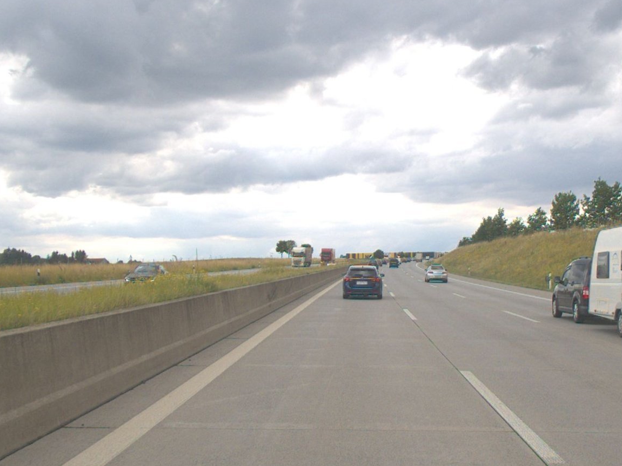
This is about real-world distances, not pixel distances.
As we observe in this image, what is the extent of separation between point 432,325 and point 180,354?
31.7 feet

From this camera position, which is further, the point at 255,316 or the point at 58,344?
the point at 255,316

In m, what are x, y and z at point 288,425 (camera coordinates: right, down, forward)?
(-0.21, 1.77, 8.43)

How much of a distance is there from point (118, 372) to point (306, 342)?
7358 millimetres

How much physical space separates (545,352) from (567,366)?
2.22m

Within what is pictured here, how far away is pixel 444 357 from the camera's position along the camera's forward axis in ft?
47.9

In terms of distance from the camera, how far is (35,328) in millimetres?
8236

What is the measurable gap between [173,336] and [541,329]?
10.7 meters

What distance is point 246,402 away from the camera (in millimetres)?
9727

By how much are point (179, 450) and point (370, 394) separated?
3.55 metres

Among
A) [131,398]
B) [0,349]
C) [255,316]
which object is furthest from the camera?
[255,316]

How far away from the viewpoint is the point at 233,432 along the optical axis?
8000 mm

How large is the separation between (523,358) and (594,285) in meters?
9.22

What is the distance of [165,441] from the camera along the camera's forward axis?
7.57m

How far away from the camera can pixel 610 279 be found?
20173 mm

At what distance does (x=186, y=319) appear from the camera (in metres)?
14.7

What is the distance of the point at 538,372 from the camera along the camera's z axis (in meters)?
12.5

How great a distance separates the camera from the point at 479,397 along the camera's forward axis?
1018cm

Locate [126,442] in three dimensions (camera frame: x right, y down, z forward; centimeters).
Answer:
(-159, 173, 762)

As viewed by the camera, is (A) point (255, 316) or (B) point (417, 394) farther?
(A) point (255, 316)

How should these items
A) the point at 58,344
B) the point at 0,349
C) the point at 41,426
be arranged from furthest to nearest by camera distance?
the point at 58,344 → the point at 41,426 → the point at 0,349

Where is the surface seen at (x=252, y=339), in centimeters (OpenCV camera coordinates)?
(-119, 207, 1782)

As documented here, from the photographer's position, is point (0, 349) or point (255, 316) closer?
point (0, 349)
